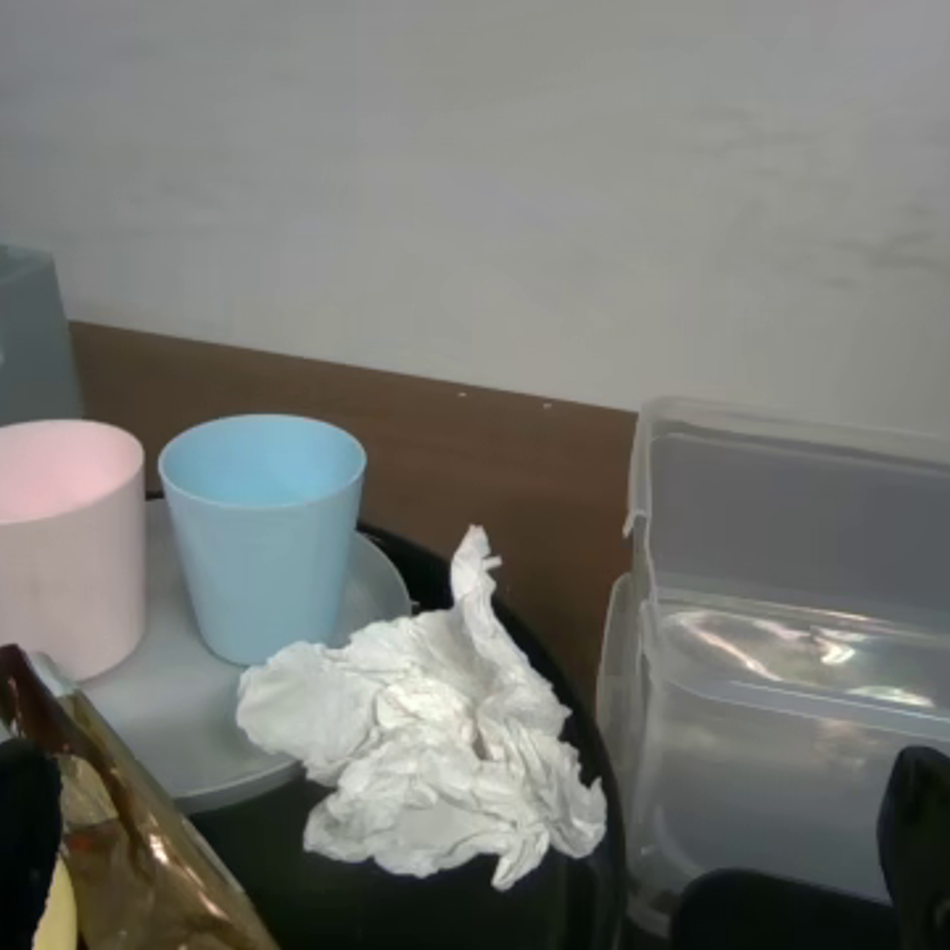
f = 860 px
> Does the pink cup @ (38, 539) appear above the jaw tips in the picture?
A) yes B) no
A
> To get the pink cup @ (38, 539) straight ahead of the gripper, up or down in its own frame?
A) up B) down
B
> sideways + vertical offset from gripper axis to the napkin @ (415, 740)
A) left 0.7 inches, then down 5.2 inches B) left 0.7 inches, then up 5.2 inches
A
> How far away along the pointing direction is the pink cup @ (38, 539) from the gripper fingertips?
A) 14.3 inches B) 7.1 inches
B
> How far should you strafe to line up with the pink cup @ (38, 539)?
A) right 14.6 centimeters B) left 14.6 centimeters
B
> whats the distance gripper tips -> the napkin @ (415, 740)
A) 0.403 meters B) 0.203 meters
B
